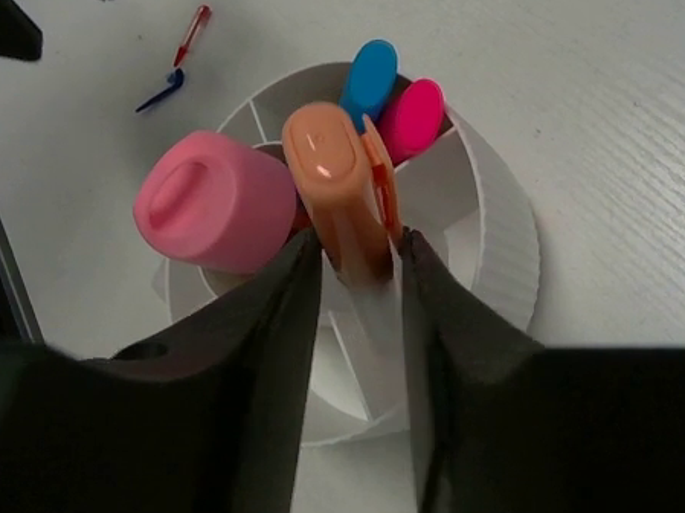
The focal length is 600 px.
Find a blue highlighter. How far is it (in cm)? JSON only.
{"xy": [371, 78], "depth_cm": 20.3}
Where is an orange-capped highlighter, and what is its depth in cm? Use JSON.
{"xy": [340, 168], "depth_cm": 10.9}
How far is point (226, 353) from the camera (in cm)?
7.7
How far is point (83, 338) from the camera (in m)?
0.425
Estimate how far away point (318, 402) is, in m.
0.278
